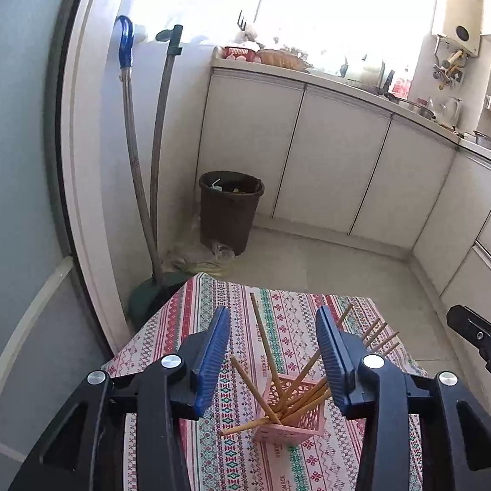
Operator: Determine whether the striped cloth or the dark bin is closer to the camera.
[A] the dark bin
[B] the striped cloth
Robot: [B] the striped cloth
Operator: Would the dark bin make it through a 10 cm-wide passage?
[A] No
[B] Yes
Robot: [A] No
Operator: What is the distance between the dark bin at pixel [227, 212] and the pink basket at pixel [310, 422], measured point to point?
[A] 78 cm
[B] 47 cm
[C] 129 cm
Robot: [A] 78 cm
